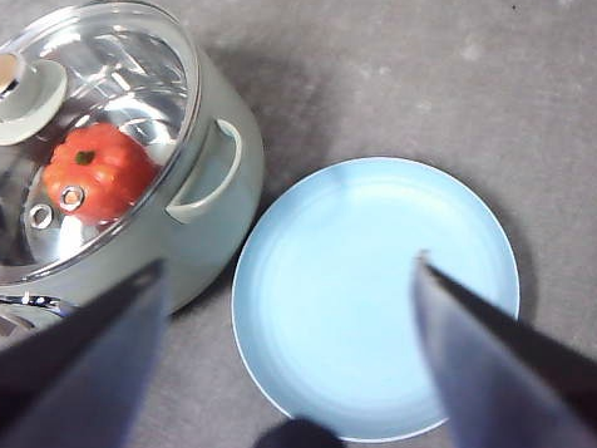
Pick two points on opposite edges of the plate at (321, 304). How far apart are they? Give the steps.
True size ~ 19.8 cm
Edge pixels: (286, 414), (450, 177)
Size in the image = sqrt((450 - 286)**2 + (414 - 177)**2) = 288 px
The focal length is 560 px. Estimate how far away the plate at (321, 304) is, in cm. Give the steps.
Distance from the camera = focal length * true size / size in the image = 560 * 19.8 / 288 = 38.5 cm
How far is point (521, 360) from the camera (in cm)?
8.6
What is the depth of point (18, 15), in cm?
76.4
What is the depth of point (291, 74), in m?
0.541
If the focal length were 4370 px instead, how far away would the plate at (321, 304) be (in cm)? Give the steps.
Distance from the camera = focal length * true size / size in the image = 4370 * 19.8 / 288 = 300.4 cm
